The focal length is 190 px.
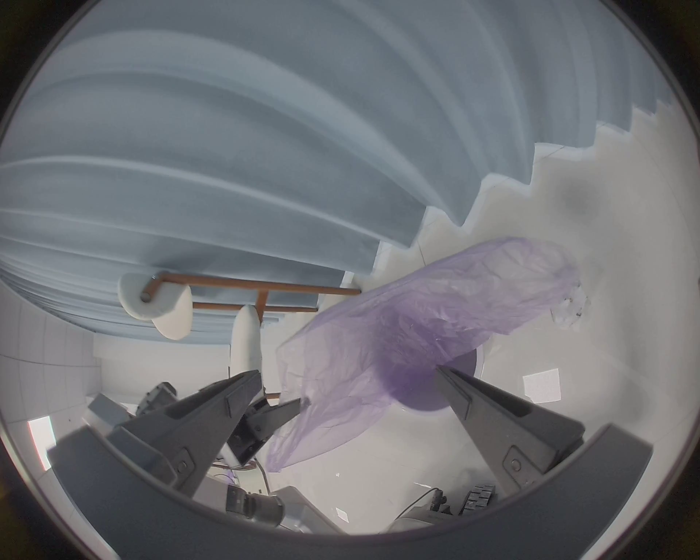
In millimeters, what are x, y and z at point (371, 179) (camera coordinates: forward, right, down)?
(398, 49, -231)

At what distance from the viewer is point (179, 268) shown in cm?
45.5

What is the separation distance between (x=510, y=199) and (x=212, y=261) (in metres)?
0.87

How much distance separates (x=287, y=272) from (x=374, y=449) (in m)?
0.77

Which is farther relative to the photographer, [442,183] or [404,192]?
[404,192]

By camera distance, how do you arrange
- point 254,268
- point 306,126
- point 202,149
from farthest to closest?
point 254,268 → point 306,126 → point 202,149

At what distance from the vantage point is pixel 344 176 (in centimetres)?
36.3

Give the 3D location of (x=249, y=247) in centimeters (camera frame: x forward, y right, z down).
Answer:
(43.5, -25.1, -8.5)

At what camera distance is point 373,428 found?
0.62 metres

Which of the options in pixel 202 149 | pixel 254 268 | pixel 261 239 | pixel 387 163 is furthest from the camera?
pixel 254 268

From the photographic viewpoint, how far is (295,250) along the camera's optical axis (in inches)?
19.90

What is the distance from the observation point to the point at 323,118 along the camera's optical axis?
0.829ft

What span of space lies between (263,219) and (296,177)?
166mm

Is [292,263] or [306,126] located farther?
[292,263]

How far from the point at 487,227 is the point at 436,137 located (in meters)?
0.28

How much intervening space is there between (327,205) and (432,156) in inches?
8.71

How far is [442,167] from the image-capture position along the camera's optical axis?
11.98 inches

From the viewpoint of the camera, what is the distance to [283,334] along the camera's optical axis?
4.275 ft

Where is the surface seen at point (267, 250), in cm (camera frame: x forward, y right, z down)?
(46.3, -21.5, -8.0)

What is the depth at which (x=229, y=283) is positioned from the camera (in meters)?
0.47

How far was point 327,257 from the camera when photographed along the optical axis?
0.57 m

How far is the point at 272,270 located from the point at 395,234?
16.81 inches
